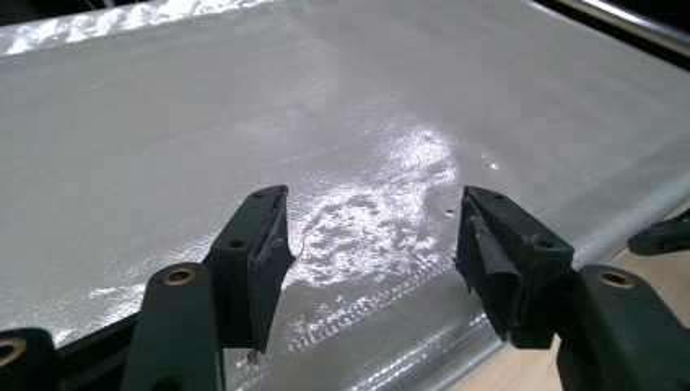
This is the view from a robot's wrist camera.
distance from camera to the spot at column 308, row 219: 24.7 centimeters
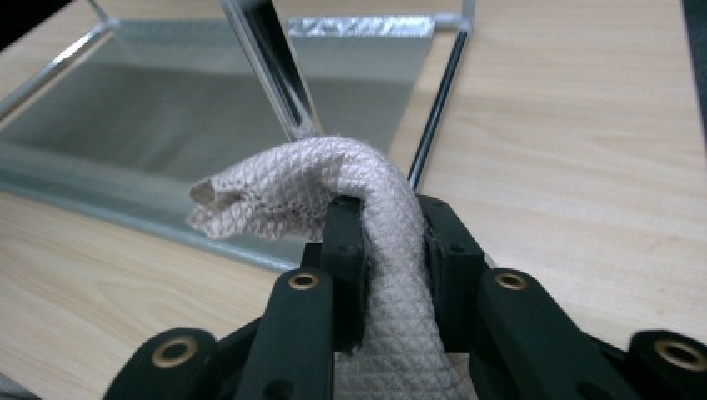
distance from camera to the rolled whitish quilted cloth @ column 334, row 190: 10.5 centimeters
